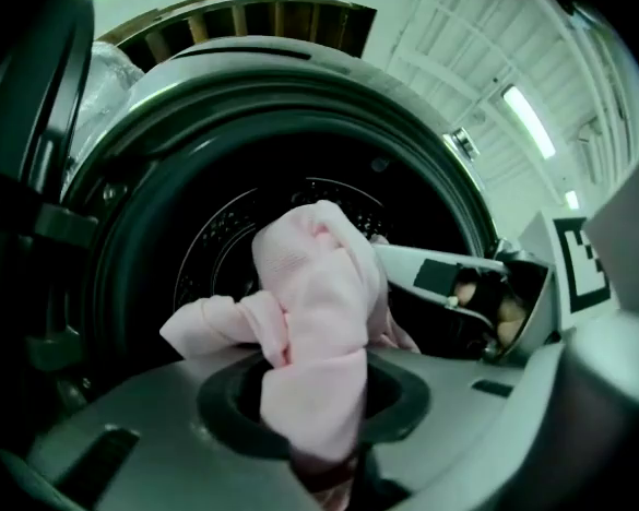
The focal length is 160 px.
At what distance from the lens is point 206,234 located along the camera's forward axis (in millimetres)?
157

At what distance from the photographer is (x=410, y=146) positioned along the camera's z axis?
0.148m

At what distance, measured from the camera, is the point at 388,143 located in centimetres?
13.7

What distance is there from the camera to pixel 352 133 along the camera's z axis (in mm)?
125

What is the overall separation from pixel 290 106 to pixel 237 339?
179 millimetres

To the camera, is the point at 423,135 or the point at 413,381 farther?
the point at 423,135

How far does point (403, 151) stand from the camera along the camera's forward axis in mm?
143

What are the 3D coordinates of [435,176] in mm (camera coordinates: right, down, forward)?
(131, -89, 155)

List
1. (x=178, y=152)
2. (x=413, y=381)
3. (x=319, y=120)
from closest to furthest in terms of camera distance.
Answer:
(x=413, y=381) < (x=178, y=152) < (x=319, y=120)

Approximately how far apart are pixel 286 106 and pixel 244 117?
38 millimetres

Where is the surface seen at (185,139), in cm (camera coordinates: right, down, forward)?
(-9.4, -8.3, 8.1)

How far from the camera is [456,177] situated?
0.166m

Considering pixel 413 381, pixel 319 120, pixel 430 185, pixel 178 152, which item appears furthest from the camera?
pixel 430 185

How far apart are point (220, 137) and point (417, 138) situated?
0.203m

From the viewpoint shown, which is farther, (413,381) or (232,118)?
(232,118)

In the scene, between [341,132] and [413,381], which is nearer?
[413,381]

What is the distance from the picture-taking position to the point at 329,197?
215mm

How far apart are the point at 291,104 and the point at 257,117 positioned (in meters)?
0.035

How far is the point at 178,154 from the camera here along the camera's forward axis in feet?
0.258

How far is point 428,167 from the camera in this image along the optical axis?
0.501 feet

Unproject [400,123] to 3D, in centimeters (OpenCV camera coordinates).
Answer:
(9.2, -14.8, 14.7)

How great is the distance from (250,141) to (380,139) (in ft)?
0.387

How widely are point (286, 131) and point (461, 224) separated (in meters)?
0.210
